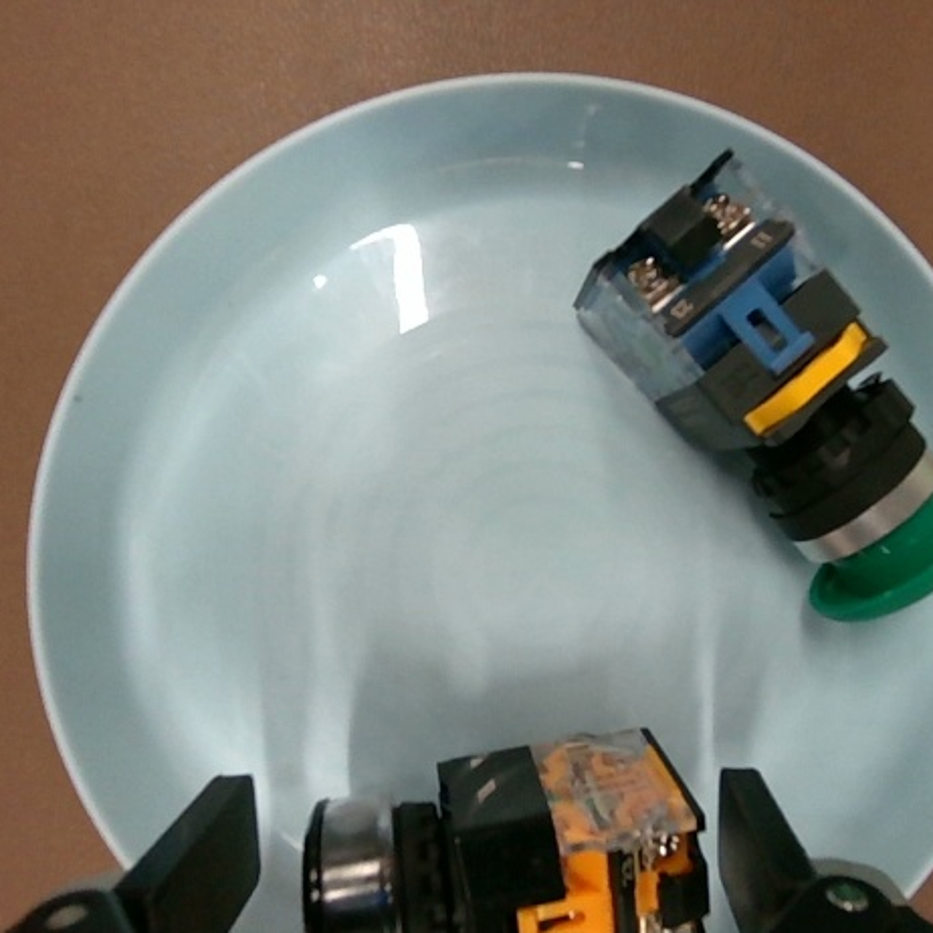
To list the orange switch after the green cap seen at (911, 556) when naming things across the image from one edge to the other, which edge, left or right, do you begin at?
right

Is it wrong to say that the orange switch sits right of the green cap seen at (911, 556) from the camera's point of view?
yes

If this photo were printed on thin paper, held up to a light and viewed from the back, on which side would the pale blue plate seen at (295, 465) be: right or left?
right

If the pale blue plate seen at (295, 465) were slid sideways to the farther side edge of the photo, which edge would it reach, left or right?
right

